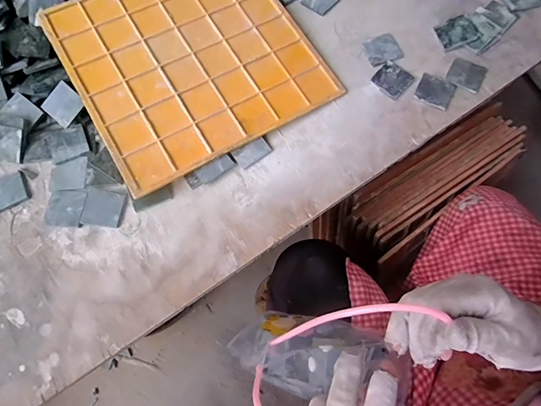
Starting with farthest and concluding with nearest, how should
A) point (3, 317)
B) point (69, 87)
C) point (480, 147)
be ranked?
point (480, 147), point (69, 87), point (3, 317)

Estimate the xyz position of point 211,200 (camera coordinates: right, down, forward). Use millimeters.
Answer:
(-78, -3, 480)

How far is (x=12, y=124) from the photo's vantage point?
0.50 m

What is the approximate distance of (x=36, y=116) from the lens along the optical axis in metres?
0.52

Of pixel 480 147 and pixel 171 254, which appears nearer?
pixel 171 254

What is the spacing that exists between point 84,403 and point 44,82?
721mm

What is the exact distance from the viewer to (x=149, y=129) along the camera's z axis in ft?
1.58

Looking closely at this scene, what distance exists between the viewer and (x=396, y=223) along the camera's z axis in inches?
23.75

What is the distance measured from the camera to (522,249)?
1.632 feet

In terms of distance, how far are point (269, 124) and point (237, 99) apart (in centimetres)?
5.8

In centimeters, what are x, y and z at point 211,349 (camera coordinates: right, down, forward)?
(-14.3, 35.4, 88.4)

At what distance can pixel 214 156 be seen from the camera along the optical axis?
47.9 centimetres

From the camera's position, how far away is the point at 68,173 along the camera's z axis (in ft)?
1.63

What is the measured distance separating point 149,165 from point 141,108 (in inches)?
3.29

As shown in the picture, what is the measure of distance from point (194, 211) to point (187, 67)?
0.21 metres

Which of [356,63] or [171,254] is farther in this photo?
[356,63]

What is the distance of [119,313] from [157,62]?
13.37 inches

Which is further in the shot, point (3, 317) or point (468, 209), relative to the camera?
point (468, 209)

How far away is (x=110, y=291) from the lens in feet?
1.47

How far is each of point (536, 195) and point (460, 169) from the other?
524 mm

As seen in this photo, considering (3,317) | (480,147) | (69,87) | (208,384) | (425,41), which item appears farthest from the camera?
(208,384)

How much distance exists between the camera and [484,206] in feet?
1.76

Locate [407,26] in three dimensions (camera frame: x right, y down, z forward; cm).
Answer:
(21.1, -27.1, 56.3)
